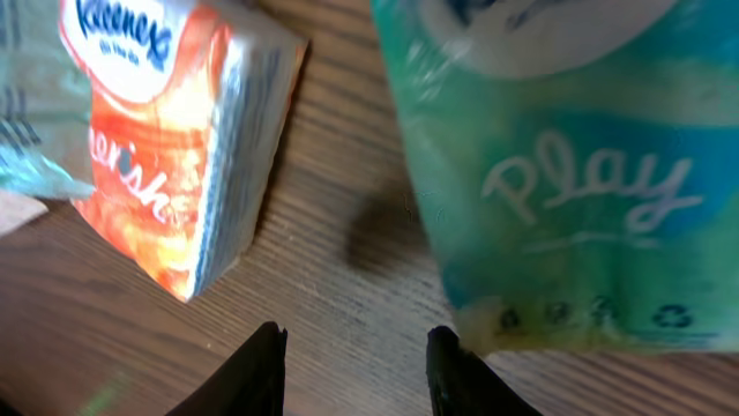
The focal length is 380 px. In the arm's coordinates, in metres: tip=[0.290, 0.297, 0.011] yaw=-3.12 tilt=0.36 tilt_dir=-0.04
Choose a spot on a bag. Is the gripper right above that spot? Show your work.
Bag: pixel (568, 97)
Going straight down, the gripper lands at: (388, 300)
Error right in the picture ~ 0.034 m
Error up in the picture ~ 0.062 m
Picture right, in the arm's axes = (cos(yaw), sin(yaw)) = (cos(-3.12), sin(-3.12)) = (-1.000, -0.022)
Picture up, in the arm's axes = (-sin(yaw), cos(yaw)) = (0.022, -1.000)
Move = error right * picture right + error up * picture up = 0.034 * (-1.000, -0.022) + 0.062 * (0.022, -1.000) = (-0.033, -0.063) m
New position = tip + move = (0.290, 0.297) + (-0.033, -0.063) = (0.257, 0.234) m
Length of the move = sqrt((-0.033)**2 + (-0.063)**2) = 0.071 m
Lined up (within 0.02 m)? 0.071 >= 0.02, so no
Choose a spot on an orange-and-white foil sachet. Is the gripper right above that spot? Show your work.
Orange-and-white foil sachet: pixel (191, 62)
Going straight down, the gripper lands at: (388, 300)
Error right in the picture ~ -0.034 m
Error up in the picture ~ 0.067 m
Picture right, in the arm's axes = (cos(yaw), sin(yaw)) = (cos(-3.12), sin(-3.12)) = (-1.000, -0.022)
Picture up, in the arm's axes = (-sin(yaw), cos(yaw)) = (0.022, -1.000)
Move = error right * picture right + error up * picture up = -0.034 * (-1.000, -0.022) + 0.067 * (0.022, -1.000) = (0.035, -0.066) m
New position = tip + move = (0.290, 0.297) + (0.035, -0.066) = (0.325, 0.231) m
Length of the move = sqrt(0.035**2 + (-0.066)**2) = 0.075 m
Lined up (within 0.02 m)? 0.075 >= 0.02, so no
